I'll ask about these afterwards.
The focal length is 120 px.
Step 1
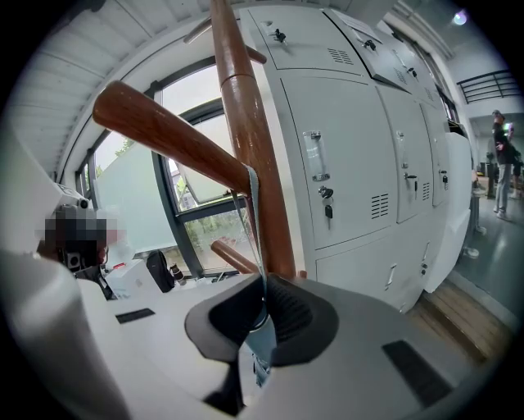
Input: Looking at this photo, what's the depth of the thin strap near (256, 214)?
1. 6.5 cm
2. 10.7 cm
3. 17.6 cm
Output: 2.
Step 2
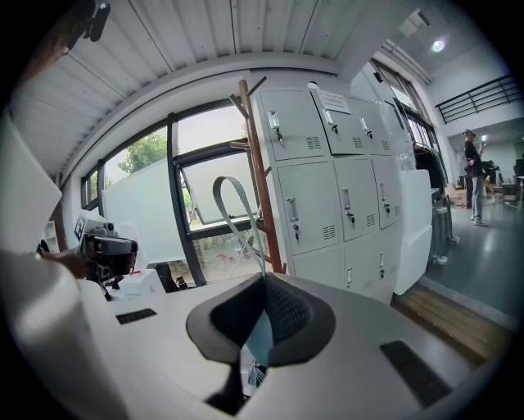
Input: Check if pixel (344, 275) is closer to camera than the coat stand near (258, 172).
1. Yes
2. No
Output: 2.
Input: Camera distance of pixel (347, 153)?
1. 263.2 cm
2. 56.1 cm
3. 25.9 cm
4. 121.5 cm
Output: 2.
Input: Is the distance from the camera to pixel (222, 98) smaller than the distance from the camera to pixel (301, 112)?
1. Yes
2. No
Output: 2.
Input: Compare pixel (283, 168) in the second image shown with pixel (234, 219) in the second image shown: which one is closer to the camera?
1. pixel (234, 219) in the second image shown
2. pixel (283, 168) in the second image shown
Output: 2.
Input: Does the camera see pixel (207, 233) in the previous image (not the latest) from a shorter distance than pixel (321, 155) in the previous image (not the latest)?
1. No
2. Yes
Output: 1.
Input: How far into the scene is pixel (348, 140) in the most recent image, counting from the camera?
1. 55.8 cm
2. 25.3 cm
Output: 1.
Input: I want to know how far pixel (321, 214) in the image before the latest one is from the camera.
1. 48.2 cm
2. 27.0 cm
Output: 2.
